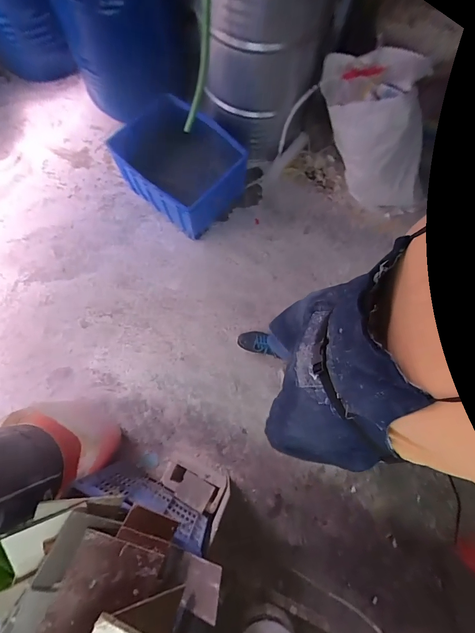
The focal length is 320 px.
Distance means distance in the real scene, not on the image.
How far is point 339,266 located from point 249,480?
1.111m

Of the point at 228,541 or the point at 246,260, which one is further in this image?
the point at 246,260

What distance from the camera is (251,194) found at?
1.625m

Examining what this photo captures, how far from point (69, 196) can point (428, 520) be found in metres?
2.308

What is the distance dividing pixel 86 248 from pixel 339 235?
4.142 feet

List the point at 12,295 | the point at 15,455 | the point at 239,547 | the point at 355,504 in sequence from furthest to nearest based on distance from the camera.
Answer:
the point at 12,295 → the point at 355,504 → the point at 239,547 → the point at 15,455

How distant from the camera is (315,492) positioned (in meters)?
1.400

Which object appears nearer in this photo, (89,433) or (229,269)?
(89,433)

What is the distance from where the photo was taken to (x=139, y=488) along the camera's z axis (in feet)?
3.940

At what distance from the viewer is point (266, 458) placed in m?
1.423

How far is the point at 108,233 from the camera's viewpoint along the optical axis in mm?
1631

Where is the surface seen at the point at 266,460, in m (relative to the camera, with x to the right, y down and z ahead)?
(0.127, 0.634, 1.422)

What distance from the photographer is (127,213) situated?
5.328ft

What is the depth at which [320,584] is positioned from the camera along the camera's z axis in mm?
1276

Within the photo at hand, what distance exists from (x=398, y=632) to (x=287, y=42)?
2241 mm

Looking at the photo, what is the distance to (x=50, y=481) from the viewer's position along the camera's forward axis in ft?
3.161

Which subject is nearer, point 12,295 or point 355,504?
point 355,504

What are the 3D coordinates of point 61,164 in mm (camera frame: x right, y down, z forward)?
(-940, -811, 1719)

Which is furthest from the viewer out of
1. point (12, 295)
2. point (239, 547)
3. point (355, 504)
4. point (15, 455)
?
point (12, 295)

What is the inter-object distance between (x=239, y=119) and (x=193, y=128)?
9.85 inches

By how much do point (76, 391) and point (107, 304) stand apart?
418 millimetres

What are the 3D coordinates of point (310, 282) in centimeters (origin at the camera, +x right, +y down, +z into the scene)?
(37.0, -17.5, 163.4)

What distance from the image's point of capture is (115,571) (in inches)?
34.07
